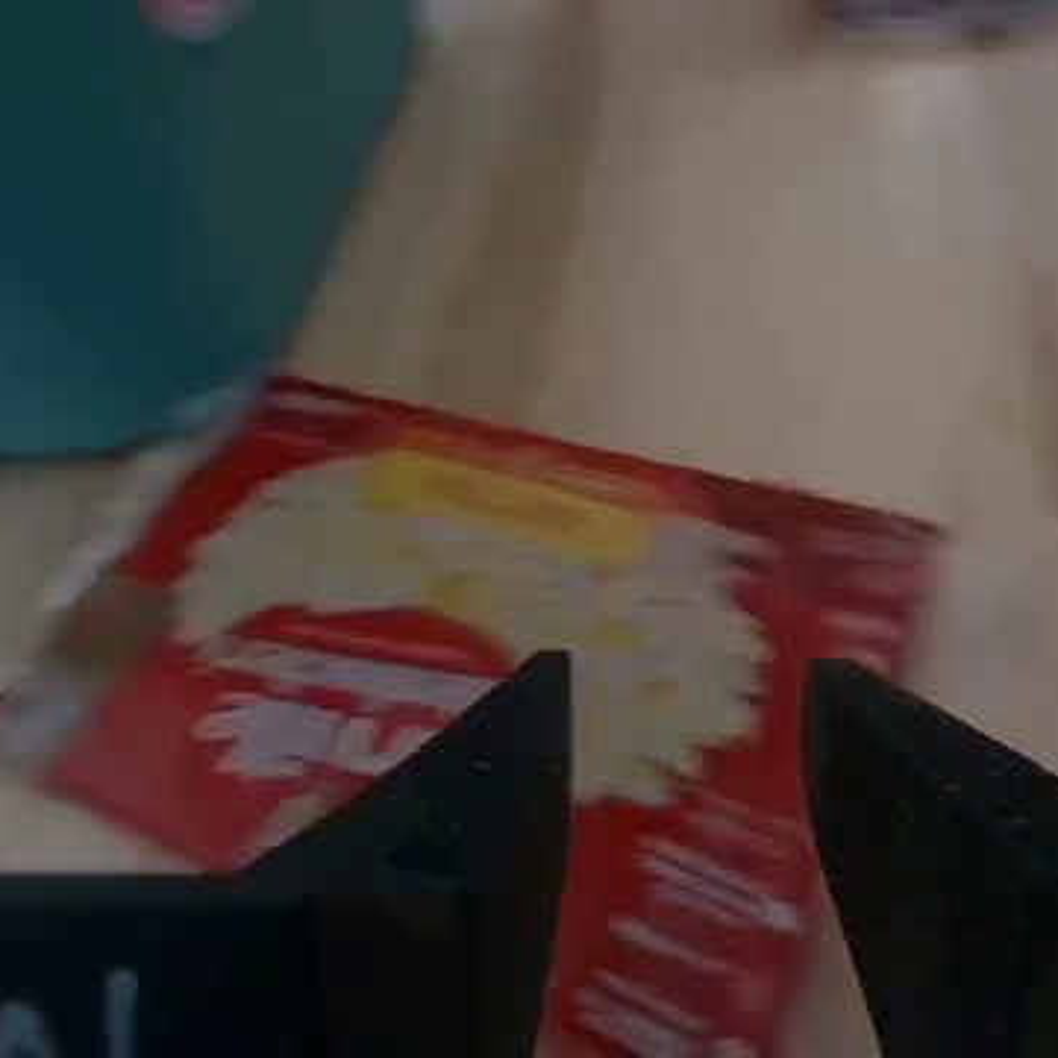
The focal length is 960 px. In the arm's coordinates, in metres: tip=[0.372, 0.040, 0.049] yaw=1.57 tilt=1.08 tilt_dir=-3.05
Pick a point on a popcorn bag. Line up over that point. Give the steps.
Popcorn bag: at (395, 545)
Going straight down, the gripper lands at: (735, 850)
Offset right in the image ≈ -0.061 m
Offset up in the image ≈ 0.064 m
Image right, in the arm's axes = (cos(yaw), sin(yaw)) = (cos(1.57), sin(1.57)) = (0.001, 1.000)
Image up, in the arm's axes = (-sin(yaw), cos(yaw)) = (-1.000, 0.001)
Move = offset right * image right + offset up * image up = -0.061 * (0.001, 1.000) + 0.064 * (-1.000, 0.001) = (-0.064, -0.061) m
New position = tip + move = (0.372, 0.040) + (-0.064, -0.061) = (0.308, -0.021) m
Distance to move = sqrt((-0.064)^2 + (-0.061)^2) = 0.088 m
Lined up before the move (within 0.02 m)? 0.088 >= 0.02, so no
